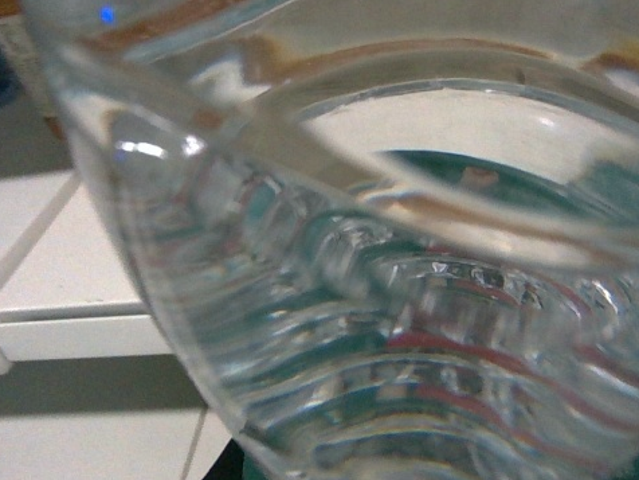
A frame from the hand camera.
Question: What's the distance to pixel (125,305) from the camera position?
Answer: about 12.0 in

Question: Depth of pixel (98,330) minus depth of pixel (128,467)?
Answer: about -9.7 in

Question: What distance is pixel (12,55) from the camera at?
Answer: about 16.8 in

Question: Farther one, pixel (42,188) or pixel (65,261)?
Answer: pixel (42,188)

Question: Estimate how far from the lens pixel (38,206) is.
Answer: about 15.7 in

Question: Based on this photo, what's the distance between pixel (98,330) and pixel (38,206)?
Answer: about 5.5 in

